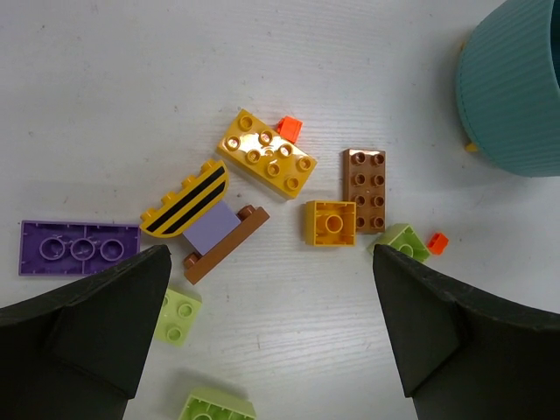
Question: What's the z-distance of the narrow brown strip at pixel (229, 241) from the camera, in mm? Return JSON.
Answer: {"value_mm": 212}

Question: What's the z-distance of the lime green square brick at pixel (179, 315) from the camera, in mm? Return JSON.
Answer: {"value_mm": 212}

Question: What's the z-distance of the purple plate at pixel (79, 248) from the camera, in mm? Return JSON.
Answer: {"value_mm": 202}

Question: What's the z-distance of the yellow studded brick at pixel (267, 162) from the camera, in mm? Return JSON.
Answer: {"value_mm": 232}

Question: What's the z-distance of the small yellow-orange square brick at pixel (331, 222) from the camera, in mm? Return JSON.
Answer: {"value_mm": 248}

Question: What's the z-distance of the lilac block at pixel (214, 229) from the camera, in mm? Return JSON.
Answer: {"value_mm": 210}

